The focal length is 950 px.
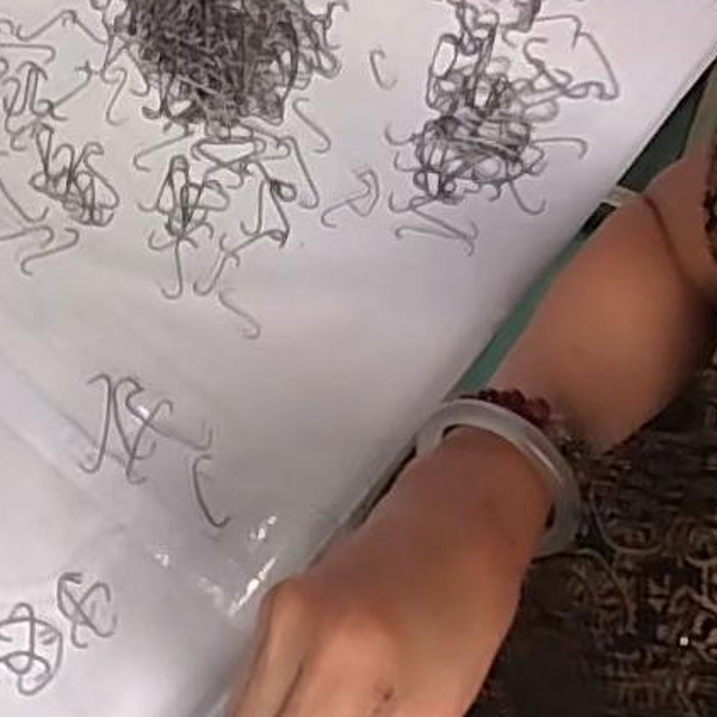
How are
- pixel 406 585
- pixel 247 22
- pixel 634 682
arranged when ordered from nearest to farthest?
pixel 406 585 → pixel 634 682 → pixel 247 22

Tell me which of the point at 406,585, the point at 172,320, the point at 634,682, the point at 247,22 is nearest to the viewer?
the point at 406,585

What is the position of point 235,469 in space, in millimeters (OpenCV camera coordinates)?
(-65, 58, 489)

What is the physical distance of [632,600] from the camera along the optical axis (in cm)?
45.0

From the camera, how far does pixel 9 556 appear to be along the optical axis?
46.4cm

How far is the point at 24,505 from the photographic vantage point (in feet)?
1.546

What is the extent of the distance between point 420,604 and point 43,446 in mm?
275

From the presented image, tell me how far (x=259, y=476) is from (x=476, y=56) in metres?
0.279

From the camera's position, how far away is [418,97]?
1.829ft

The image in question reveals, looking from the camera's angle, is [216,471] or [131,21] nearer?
[216,471]

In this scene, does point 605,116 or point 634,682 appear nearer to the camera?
point 634,682

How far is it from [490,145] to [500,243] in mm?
61

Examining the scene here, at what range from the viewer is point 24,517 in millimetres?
470

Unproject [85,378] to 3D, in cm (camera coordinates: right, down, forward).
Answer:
(-14.6, 1.1, 49.2)

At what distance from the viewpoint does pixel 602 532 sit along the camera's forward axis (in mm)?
477

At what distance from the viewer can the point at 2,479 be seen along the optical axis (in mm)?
473

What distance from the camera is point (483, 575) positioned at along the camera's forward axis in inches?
11.50

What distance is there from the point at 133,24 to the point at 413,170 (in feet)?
0.614

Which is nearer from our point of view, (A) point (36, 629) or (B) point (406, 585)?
(B) point (406, 585)

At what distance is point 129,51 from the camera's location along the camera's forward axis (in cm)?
54.5

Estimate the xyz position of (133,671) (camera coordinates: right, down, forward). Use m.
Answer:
(-0.110, 0.153, 0.454)

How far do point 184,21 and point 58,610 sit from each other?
0.330m

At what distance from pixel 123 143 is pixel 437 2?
208 mm
